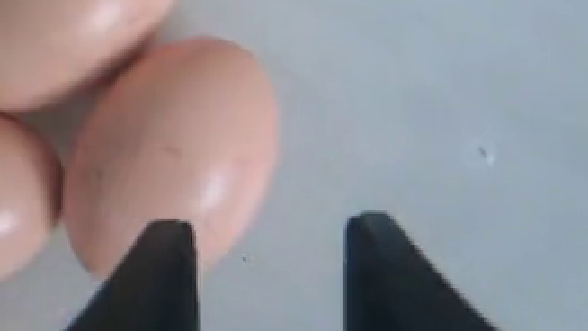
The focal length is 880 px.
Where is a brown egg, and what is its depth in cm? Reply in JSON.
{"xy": [171, 155], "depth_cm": 17.4}
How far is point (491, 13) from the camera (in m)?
0.221
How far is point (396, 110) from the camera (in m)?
0.222
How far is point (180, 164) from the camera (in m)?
0.173
